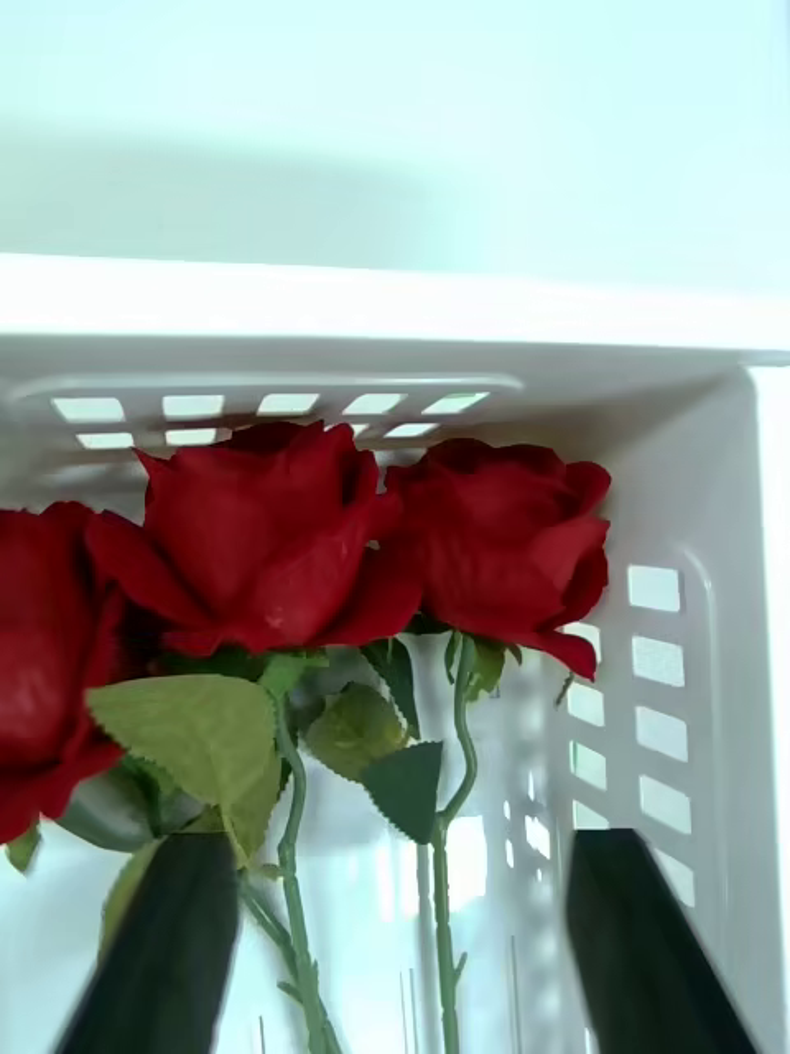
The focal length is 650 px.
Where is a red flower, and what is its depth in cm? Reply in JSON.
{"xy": [527, 547], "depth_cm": 18.5}
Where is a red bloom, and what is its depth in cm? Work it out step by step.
Position in the image: (56, 631)
Edges: (61, 504), (61, 814)
Span in the image = 814 - 504 = 310 px
Physical span ≈ 7.8 cm
Depth = focal length × physical span / span in the image = 650 × 7.8 / 310 = 16.4 cm
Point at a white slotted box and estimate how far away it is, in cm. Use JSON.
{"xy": [687, 715], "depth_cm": 20.9}
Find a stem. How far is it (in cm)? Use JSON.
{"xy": [448, 975], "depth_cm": 25.9}
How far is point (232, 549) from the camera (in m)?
0.162
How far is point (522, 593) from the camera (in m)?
0.188
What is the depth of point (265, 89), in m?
0.240
